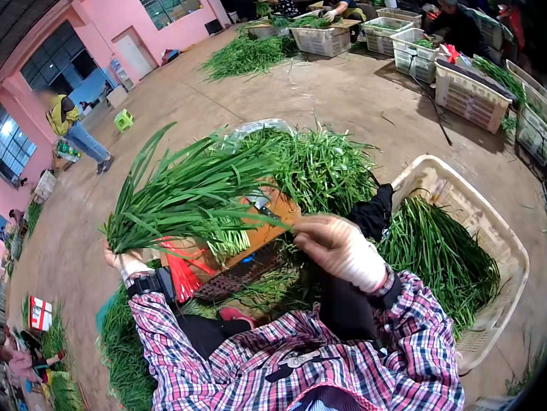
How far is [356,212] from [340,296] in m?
0.272

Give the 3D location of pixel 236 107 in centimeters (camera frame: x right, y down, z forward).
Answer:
(-33.6, -91.6, 185.1)

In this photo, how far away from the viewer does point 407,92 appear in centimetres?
133.3

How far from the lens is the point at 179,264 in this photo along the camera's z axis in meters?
0.764

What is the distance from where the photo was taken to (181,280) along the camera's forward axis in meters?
0.727

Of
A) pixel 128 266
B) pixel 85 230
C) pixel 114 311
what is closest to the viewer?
pixel 128 266

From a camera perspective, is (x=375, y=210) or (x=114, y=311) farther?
(x=114, y=311)

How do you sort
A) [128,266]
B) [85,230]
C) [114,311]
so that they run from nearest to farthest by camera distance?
[128,266] → [114,311] → [85,230]

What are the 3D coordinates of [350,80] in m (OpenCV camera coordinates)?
(0.701, -1.079, 1.586)

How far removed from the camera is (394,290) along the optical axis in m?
0.276

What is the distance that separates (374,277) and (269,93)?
1943mm

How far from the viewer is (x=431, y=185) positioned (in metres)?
0.714

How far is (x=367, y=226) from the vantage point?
60.4 cm

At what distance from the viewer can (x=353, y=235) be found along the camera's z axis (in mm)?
298

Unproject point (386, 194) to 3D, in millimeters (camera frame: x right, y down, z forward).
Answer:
(362, -30, 624)

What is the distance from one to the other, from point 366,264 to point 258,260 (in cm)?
65.0

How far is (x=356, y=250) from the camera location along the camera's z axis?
0.288 metres

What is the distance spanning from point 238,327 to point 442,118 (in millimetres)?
1770

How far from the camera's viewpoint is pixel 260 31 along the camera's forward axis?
2369 millimetres

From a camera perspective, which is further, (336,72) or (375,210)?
(336,72)

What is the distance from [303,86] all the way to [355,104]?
54.3 cm

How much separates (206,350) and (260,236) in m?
0.427
